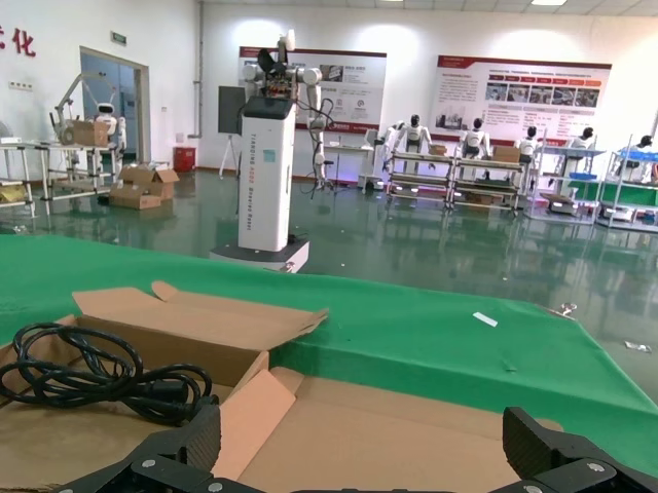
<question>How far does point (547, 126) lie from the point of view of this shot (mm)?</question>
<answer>5986 mm or so.</answer>
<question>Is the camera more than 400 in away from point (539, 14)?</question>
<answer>no</answer>
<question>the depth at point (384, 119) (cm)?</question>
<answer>Somewhere near 636.5 cm.</answer>
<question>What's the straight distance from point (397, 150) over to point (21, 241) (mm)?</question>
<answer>roughly 5637 mm</answer>
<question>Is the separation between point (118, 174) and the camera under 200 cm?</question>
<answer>no</answer>
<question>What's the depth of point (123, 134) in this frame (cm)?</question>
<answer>It's about 527.7 cm away.</answer>
